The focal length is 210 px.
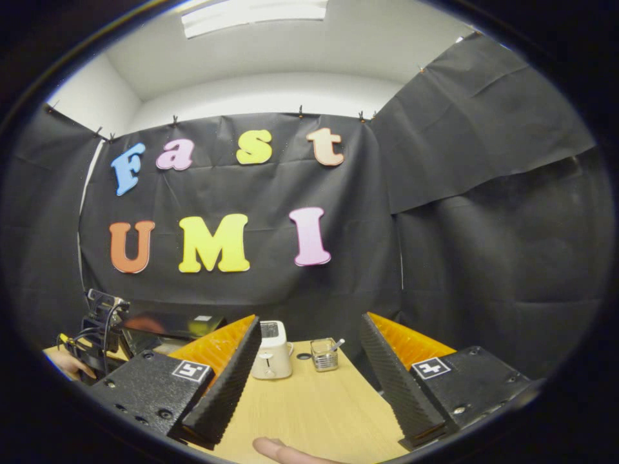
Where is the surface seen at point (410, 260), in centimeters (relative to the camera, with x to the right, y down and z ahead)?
(47.7, 15.0, 88.0)

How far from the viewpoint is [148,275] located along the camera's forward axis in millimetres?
808

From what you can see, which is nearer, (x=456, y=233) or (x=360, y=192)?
(x=456, y=233)

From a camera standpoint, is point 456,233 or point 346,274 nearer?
point 456,233

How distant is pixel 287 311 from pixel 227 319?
0.972 feet

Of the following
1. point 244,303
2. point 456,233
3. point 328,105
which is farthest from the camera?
point 328,105

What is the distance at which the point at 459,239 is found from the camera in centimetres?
61.1

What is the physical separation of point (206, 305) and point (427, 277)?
3.397ft

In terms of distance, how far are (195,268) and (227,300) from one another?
0.243 metres

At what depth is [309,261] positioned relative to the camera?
95.8 cm

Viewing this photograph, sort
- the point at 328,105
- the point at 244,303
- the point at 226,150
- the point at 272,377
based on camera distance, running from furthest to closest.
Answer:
the point at 328,105 > the point at 226,150 > the point at 244,303 > the point at 272,377

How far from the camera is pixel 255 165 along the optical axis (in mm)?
1046

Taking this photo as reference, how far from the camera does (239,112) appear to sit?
114.2 centimetres

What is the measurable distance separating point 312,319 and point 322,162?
3.030 feet

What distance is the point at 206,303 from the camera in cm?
85.4

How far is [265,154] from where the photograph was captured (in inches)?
41.88

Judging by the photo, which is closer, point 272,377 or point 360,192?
point 272,377

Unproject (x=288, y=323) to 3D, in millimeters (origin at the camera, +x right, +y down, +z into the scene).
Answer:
(-95, 486, 876)

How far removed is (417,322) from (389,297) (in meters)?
0.210

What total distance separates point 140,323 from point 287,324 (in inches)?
25.49

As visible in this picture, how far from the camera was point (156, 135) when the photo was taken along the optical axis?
0.952m

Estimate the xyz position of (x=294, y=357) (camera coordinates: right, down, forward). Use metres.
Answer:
(-0.048, 0.525, 0.623)

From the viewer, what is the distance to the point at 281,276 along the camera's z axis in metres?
0.933
